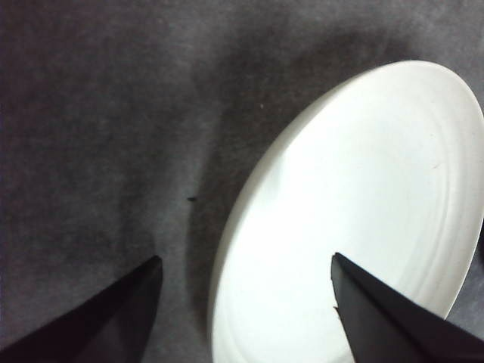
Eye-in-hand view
In gripper terms, how much left/right and up/down until the tool tip points at the white plate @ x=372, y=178 (cm)? Adjust 7 cm to the right and 0 cm up.
Along the direction of approach, how far does the white plate lie ahead of the tips (cm)? About 8 cm, forward only.
